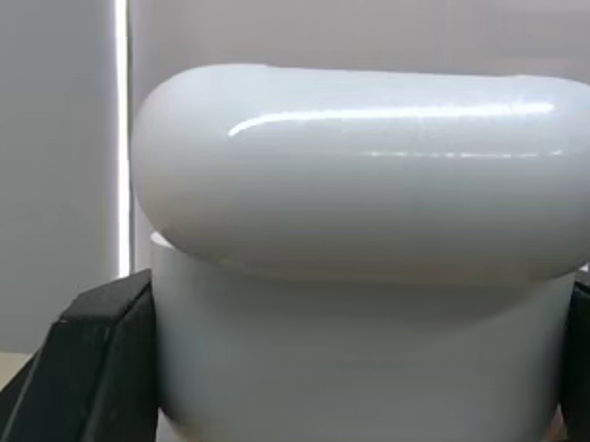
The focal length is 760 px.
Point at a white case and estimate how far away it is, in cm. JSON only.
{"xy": [376, 292], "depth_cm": 8.5}
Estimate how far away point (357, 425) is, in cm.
9.0
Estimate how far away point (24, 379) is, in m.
0.073
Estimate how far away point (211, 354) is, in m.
0.088
